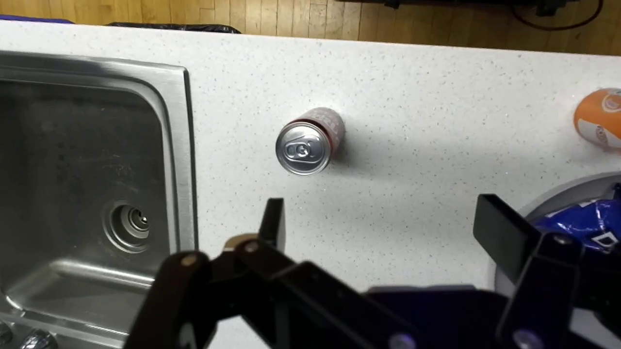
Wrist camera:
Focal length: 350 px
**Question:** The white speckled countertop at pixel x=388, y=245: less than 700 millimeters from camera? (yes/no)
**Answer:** Yes.

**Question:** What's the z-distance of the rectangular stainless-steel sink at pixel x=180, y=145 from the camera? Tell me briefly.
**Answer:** Approximately 482 millimeters.

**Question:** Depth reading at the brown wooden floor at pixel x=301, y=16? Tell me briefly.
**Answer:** About 1241 millimeters.

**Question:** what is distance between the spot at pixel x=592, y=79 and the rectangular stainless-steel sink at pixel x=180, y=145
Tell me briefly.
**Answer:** 484 millimeters or so.

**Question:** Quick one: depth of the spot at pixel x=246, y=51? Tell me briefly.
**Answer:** 428 millimeters, roughly.

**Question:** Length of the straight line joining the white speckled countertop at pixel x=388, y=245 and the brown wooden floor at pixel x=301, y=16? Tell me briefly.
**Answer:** They're about 1016 millimeters apart.

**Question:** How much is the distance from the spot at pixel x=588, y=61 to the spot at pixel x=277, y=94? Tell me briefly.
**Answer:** Around 332 millimeters.

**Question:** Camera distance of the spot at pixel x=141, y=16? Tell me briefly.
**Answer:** It's 1360 millimeters away.

